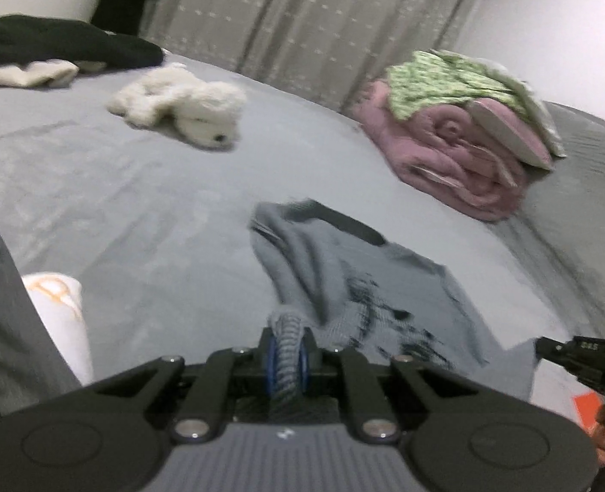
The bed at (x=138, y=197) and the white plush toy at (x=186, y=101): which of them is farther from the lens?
In terms of distance to the camera, between the bed at (x=138, y=197) and the white plush toy at (x=186, y=101) the larger belongs to the white plush toy.

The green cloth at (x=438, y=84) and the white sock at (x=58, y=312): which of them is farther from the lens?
In terms of distance to the camera, between the green cloth at (x=438, y=84) and the white sock at (x=58, y=312) the larger belongs to the green cloth.

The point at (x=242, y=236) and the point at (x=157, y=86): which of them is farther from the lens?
In terms of distance to the camera, between the point at (x=242, y=236) and the point at (x=157, y=86) the larger belongs to the point at (x=157, y=86).

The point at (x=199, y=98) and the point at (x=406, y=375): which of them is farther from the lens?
In terms of distance to the camera, between the point at (x=199, y=98) and the point at (x=406, y=375) the larger belongs to the point at (x=199, y=98).

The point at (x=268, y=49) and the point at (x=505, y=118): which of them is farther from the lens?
In terms of distance to the camera, between the point at (x=268, y=49) and the point at (x=505, y=118) the larger belongs to the point at (x=268, y=49).

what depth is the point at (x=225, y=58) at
Seen from the camera, the point at (x=225, y=58) lies at a depth of 78.4 inches.

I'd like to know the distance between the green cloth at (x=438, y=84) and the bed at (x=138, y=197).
The distance separating the green cloth at (x=438, y=84) and the bed at (x=138, y=197) is roughly 39.5 inches.

